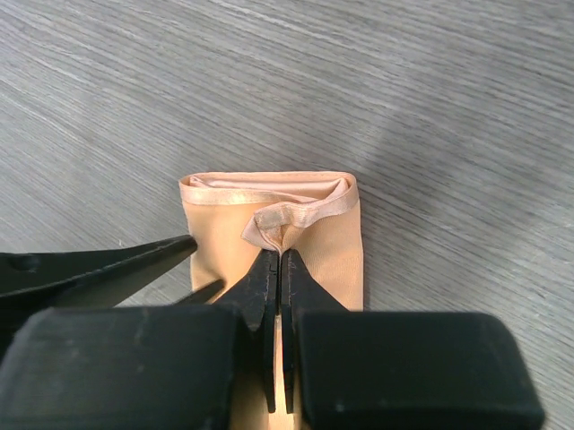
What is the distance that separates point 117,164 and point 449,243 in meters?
0.19

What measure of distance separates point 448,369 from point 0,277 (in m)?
0.13

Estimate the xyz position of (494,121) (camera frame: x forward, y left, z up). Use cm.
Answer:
(13.1, -7.8, 3.5)

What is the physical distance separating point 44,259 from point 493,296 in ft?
0.57

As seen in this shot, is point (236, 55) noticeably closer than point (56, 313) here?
No

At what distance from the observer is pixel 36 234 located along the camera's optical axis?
0.27 metres

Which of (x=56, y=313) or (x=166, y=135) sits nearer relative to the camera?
(x=56, y=313)

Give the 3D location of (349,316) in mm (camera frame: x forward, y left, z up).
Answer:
(35, -6, -10)

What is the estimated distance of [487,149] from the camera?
134mm

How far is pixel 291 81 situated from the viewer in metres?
0.16

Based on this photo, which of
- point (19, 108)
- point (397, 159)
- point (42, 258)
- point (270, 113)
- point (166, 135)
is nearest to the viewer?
point (42, 258)

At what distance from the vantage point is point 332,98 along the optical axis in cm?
15.5

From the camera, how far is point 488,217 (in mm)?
138

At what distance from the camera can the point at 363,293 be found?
6.59 inches

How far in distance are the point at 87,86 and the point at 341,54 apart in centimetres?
16.3

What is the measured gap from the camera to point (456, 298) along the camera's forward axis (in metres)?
0.15

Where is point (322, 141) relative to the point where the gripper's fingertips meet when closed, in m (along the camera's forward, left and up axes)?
(0.011, -0.018, 0.051)

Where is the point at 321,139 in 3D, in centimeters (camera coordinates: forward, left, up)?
(16.1, -1.5, 3.4)

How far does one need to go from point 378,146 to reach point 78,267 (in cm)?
13.0

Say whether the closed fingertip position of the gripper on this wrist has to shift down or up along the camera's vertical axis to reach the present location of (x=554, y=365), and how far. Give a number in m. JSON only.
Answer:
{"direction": "down", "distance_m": 0.042}

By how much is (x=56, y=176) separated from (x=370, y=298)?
9.06 inches

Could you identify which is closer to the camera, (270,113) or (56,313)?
(56,313)

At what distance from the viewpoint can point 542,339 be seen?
0.456 ft

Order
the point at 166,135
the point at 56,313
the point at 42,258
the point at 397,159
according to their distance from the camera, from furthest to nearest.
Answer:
the point at 166,135 > the point at 397,159 > the point at 42,258 > the point at 56,313

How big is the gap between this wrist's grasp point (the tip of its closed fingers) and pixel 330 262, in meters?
0.02

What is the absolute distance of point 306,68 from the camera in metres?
0.16

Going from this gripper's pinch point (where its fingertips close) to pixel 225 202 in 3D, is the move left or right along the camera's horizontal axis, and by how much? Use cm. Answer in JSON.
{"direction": "left", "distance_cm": 2.7}
